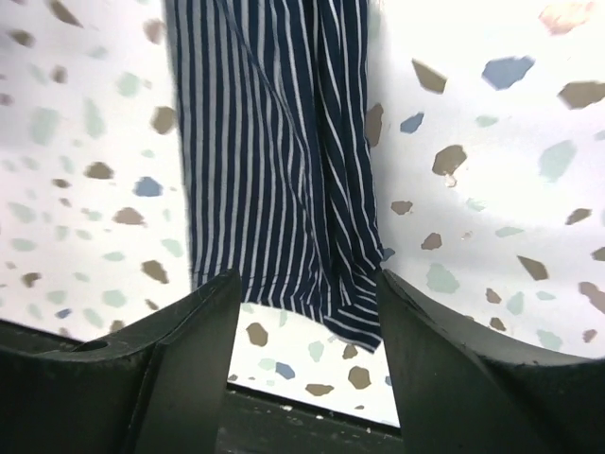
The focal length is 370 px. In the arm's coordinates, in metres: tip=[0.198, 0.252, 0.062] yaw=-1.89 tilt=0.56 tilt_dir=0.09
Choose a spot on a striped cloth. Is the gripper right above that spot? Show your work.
Striped cloth: pixel (269, 71)
Where the gripper would land: (329, 236)
Offset right in the image ≈ -0.029 m
Offset up in the image ≈ 0.079 m
Image right, in the arm's axes = (cos(yaw), sin(yaw)) = (cos(-1.89), sin(-1.89)) = (-0.314, -0.949)
Image up, in the arm's axes = (-sin(yaw), cos(yaw)) = (0.949, -0.314)
Move = offset right * image right + offset up * image up = -0.029 * (-0.314, -0.949) + 0.079 * (0.949, -0.314) = (0.084, 0.003) m
New position = tip + move = (0.198, 0.252) + (0.084, 0.003) = (0.282, 0.255) m
Distance to move = sqrt(0.084^2 + 0.003^2) = 0.084 m
Lined up (within 0.02 m)? 0.084 >= 0.02, so no
